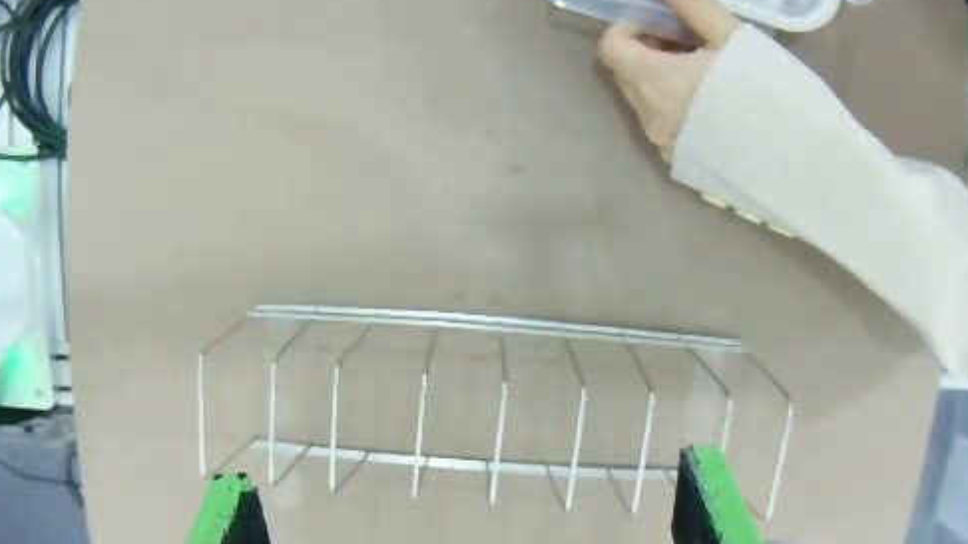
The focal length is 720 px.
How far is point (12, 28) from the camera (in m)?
0.522
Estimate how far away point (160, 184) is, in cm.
42.1
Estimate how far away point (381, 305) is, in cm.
42.8
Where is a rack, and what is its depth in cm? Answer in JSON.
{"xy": [329, 389], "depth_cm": 43.5}
